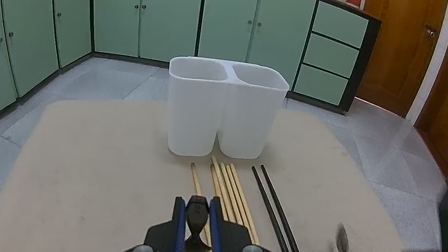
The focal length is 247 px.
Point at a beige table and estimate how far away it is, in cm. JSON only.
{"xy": [74, 184], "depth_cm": 28.8}
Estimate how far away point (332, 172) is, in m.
0.358
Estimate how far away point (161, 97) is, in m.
1.504
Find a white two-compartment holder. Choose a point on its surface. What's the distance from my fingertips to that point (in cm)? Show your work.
Where the fingertips would meet: at (196, 209), depth ≈ 13.1 cm
White two-compartment holder: at (228, 107), depth ≈ 30.4 cm
Ahead = object depth - fingertip depth = 30.4 - 13.1 = 17.3 cm
Right of the fingertips ≈ 3.9 cm
Down from the fingertips ≈ -8.3 cm
Distance = √(ahead² + right² + down²) = √(17.3² + 3.9² + (-8.3)²) = 19.6 cm
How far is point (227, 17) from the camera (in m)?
1.489
